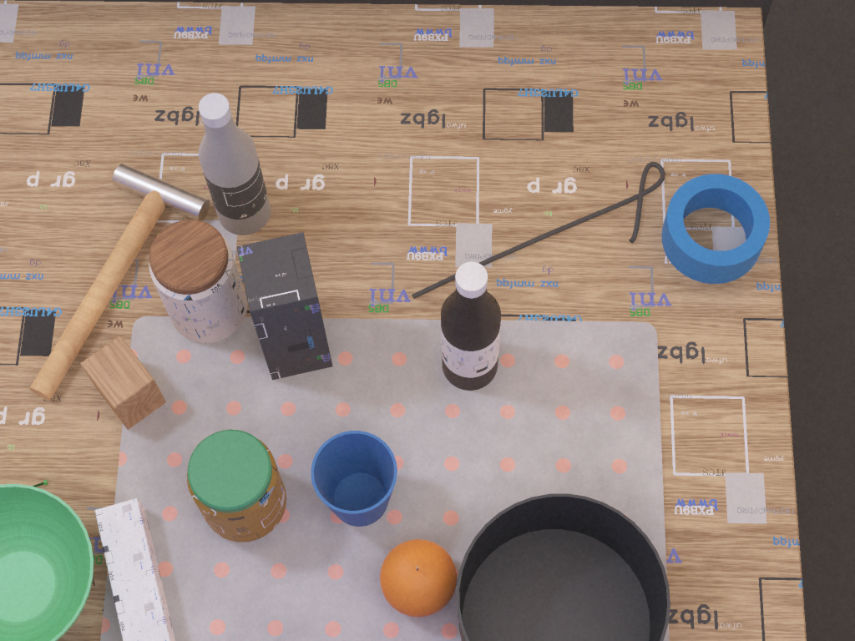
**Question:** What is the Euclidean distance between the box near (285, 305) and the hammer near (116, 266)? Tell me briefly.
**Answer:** distance from the box near (285, 305) to the hammer near (116, 266) is roughly 0.29m

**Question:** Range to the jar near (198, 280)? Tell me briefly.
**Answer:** From the lens, the jar near (198, 280) is about 1.52m away.

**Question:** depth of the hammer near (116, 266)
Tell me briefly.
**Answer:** The depth of the hammer near (116, 266) is 1.66m.

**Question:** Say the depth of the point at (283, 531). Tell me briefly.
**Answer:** The point at (283, 531) appears at a camera distance of 1.57m.

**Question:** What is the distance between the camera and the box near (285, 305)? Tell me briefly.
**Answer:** The box near (285, 305) is at a depth of 1.46m.

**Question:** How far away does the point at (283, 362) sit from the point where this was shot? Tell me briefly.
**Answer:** From the viewpoint of this photo, the point at (283, 362) is 1.59m away.

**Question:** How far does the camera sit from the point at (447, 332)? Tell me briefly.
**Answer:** From the viewpoint of this photo, the point at (447, 332) is 1.50m away.

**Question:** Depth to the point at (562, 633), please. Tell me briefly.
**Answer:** Measured from the camera, the point at (562, 633) is 1.52m away.

